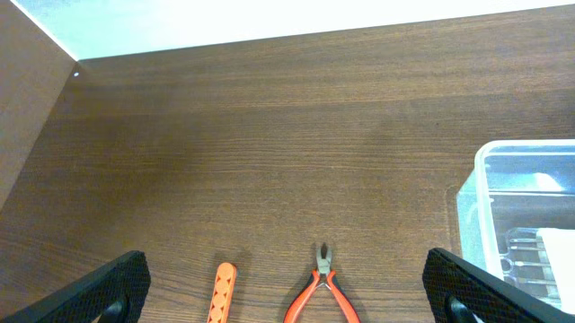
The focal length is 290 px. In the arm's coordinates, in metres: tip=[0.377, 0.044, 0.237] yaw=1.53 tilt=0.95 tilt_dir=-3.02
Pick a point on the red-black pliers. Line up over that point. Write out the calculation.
Red-black pliers: pixel (324, 272)
Going straight down, the gripper lands at: (335, 297)
Error right in the image ≈ -0.010 m
Error up in the image ≈ 0.025 m
Image right, in the arm's axes = (cos(yaw), sin(yaw)) = (cos(1.53), sin(1.53)) = (0.041, 0.999)
Image up, in the arm's axes = (-sin(yaw), cos(yaw)) = (-0.999, 0.041)
Move = error right × image right + error up × image up = -0.010 × (0.041, 0.999) + 0.025 × (-0.999, 0.041) = (-0.025, -0.009) m
Target = tip + move = (0.377, 0.044) + (-0.025, -0.009) = (0.352, 0.035) m
Distance to move = √((-0.025)² + (-0.009)²) = 0.027 m
Already lined up (within 0.02 m)? 0.027 ≥ 0.02, so no
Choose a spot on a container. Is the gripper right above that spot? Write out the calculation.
Container: pixel (516, 196)
Going straight down, the gripper lands at: (335, 297)
Error right in the image ≈ 0.201 m
Error up in the image ≈ 0.099 m
Image right, in the arm's axes = (cos(yaw), sin(yaw)) = (cos(1.53), sin(1.53)) = (0.041, 0.999)
Image up, in the arm's axes = (-sin(yaw), cos(yaw)) = (-0.999, 0.041)
Move = error right × image right + error up × image up = 0.201 × (0.041, 0.999) + 0.099 × (-0.999, 0.041) = (-0.091, 0.205) m
Target = tip + move = (0.377, 0.044) + (-0.091, 0.205) = (0.286, 0.249) m
Distance to move = √((-0.091)² + 0.205²) = 0.224 m
Lined up (within 0.02 m)? 0.224 ≥ 0.02, so no
